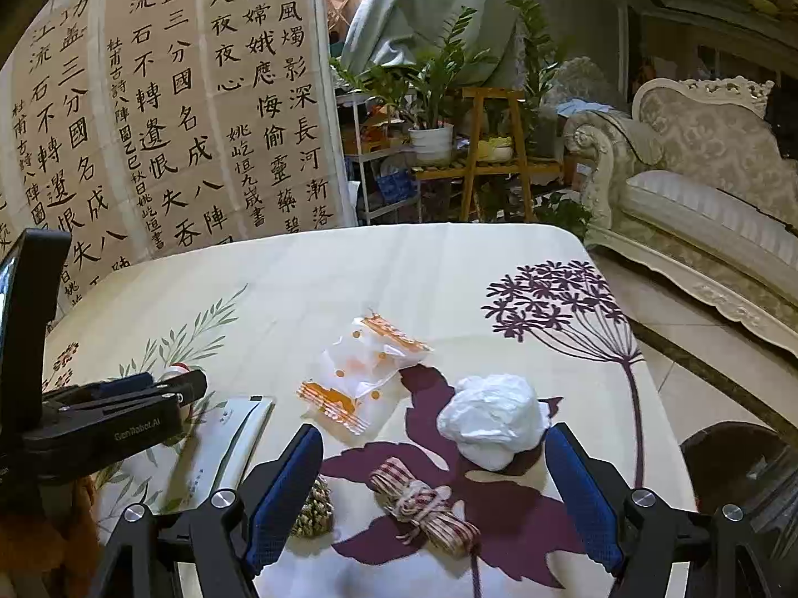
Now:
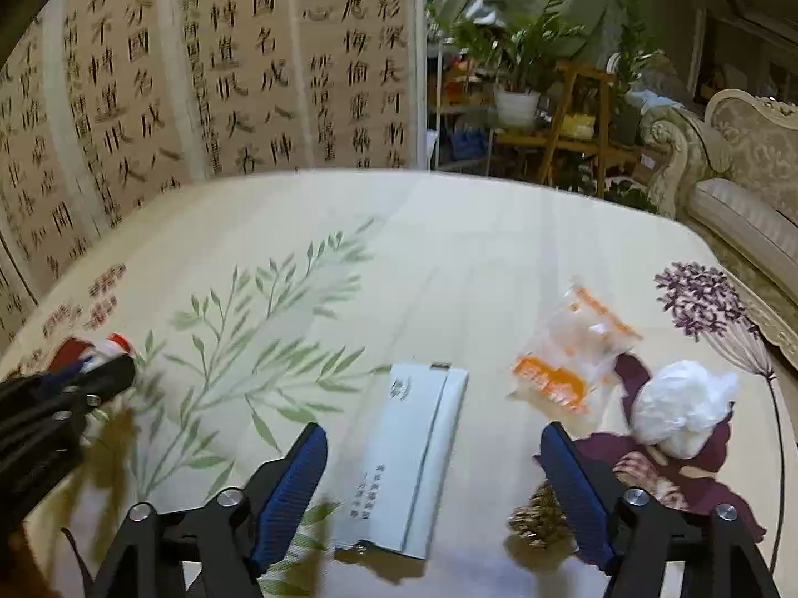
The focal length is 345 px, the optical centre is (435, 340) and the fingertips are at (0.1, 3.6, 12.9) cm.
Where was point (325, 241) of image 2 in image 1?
[209, 310]
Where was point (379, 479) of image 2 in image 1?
[193, 491]
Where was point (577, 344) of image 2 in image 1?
[350, 366]
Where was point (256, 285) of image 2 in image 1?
[159, 352]
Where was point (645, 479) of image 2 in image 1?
[394, 483]
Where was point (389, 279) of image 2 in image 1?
[244, 333]
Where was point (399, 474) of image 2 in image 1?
[203, 488]
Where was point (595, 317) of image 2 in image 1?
[376, 339]
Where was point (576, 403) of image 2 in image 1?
[346, 418]
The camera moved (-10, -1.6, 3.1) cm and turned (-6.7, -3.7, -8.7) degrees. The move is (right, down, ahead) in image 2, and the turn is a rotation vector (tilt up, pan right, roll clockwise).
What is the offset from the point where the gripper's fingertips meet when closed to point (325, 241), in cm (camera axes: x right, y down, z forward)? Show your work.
In image 1: (209, 310)
Lens distortion: too large to triangulate
Depth by eye ≈ 24.4 cm
Right of the camera ≈ -8.3 cm
Down from the camera ≈ -7.5 cm
Offset = (right, down, depth) − fingertips = (-8.3, -7.5, 24.4) − (0.1, 3.6, 12.9) = (-8.4, -11.1, 11.5) cm
Between the fingers? no
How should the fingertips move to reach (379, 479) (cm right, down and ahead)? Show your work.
In image 1: (193, 491)
Lens distortion: too large to triangulate
Depth by eye ≈ 12.1 cm
Right of the camera ≈ -2.1 cm
Down from the camera ≈ 5.2 cm
Offset = (right, down, depth) − fingertips = (-2.1, 5.2, 12.1) − (0.1, 3.6, 12.9) = (-2.2, 1.6, -0.8) cm
Between the fingers? maybe
